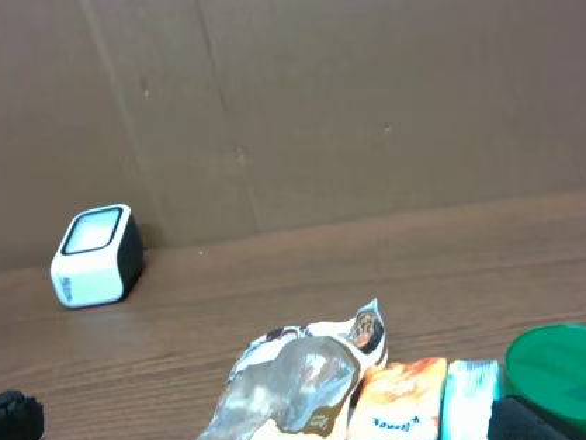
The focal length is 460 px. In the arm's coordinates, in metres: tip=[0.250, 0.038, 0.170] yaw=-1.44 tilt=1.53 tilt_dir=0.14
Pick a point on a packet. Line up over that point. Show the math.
Packet: at (394, 426)
Spot straight below the gripper: below the picture
Error right in the picture ≈ 0.036 m
Error up in the picture ≈ 0.109 m
Picture right, in the arm's axes = (cos(yaw), sin(yaw)) = (cos(-1.44), sin(-1.44)) = (0.130, -0.991)
Picture up, in the arm's axes = (-sin(yaw), cos(yaw)) = (0.991, 0.130)
Move = error right × picture right + error up × picture up = 0.036 × (0.130, -0.991) + 0.109 × (0.991, 0.130) = (0.113, -0.022) m
Target = tip + move = (0.250, 0.038) + (0.113, -0.022) = (0.363, 0.016) m
Length of the move = √(0.113² + (-0.022)²) = 0.115 m
Lined up before moving (within 0.02 m)? 0.115 ≥ 0.02, so no
